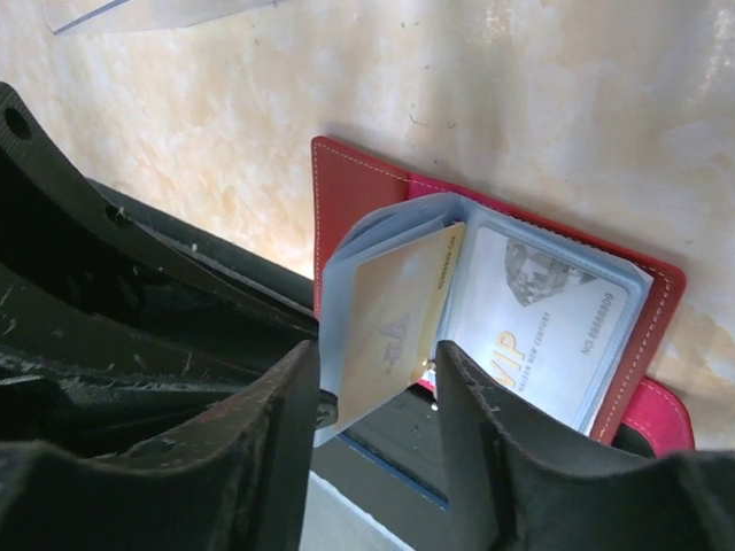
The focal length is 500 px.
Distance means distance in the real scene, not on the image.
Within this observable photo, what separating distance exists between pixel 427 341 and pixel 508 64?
10.9 cm

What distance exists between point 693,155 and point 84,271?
0.169 meters

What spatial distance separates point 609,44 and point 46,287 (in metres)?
0.170

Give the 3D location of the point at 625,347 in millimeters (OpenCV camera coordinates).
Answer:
(83, 23, 155)

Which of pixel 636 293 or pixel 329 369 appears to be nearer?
pixel 636 293

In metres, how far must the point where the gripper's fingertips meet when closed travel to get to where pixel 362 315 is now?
0.018

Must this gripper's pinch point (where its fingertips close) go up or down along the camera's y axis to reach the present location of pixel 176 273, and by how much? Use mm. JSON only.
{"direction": "up", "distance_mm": 22}

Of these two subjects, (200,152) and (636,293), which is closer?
(636,293)

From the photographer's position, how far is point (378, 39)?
7.30 inches

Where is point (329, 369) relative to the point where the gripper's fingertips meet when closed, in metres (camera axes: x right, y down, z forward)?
(-0.016, 0.010, 0.017)

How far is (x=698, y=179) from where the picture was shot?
0.421 ft

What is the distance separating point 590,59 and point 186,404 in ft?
0.479

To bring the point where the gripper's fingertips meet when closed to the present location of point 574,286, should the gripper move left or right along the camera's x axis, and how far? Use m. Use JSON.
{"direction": "right", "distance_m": 0.064}

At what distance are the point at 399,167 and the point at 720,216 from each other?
0.113 meters

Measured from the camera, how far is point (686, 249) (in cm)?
13.6

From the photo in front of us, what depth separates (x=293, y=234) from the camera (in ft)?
0.891

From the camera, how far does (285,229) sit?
27.5cm

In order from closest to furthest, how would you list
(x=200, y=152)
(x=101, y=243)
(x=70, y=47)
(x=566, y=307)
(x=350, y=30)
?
(x=101, y=243), (x=566, y=307), (x=350, y=30), (x=200, y=152), (x=70, y=47)

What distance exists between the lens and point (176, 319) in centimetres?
15.8

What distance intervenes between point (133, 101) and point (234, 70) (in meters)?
0.134

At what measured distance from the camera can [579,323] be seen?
16.2 centimetres

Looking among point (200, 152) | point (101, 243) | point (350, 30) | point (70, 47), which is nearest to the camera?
point (101, 243)

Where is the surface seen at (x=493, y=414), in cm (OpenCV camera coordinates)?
(2.2, 2.5, 8.6)

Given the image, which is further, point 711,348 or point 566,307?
point 566,307

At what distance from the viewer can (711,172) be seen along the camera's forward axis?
0.125 metres

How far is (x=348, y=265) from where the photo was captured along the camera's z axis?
15.0cm

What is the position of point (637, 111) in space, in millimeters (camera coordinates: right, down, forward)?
(75, -45, 133)
